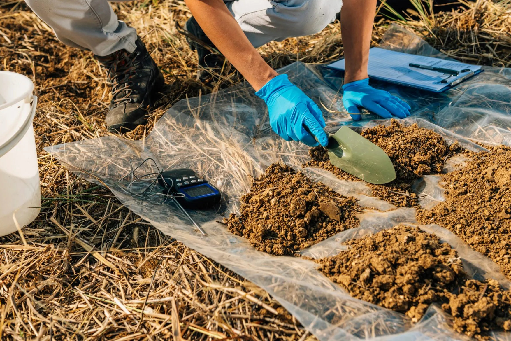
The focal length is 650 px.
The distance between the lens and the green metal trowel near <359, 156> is 123 cm.
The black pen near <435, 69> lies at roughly 151 cm from the camera.
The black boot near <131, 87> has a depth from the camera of 152 cm.
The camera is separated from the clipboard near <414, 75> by 151 cm.
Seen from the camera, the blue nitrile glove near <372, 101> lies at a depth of 141 cm.
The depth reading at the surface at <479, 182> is 118 cm.
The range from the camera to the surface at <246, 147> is 135 cm.
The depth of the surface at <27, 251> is 118 cm.
